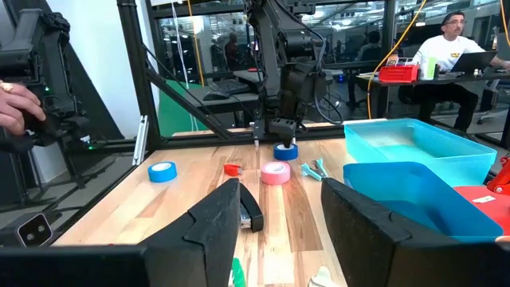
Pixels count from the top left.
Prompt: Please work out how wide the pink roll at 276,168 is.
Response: 0.06 m

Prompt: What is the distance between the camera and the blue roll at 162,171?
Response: 0.56 m

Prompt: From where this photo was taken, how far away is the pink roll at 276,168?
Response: 0.54 m

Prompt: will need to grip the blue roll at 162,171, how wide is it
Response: 0.06 m

